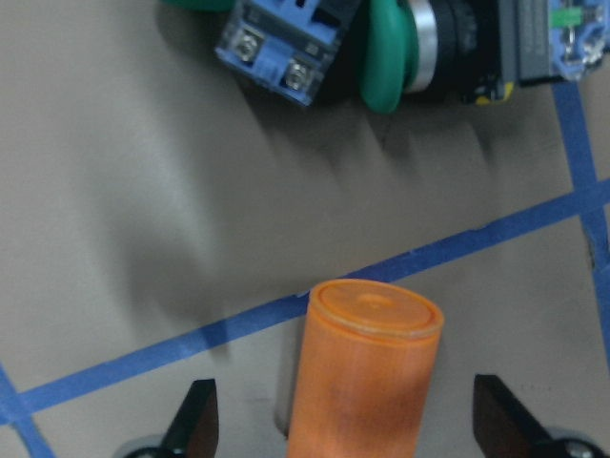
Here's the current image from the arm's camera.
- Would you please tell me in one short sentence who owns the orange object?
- I'm sorry, but the photo can't show who owns the orange object.
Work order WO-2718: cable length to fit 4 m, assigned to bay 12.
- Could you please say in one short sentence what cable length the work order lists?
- The work order lists a cable length of 4 m.
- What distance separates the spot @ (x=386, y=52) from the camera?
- ~0.127 m
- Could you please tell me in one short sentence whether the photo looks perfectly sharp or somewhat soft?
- The photo looks somewhat soft and slightly blurry.
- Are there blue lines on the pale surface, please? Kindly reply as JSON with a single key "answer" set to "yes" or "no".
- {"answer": "yes"}
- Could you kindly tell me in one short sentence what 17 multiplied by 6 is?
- 17 multiplied by 6 is 102.
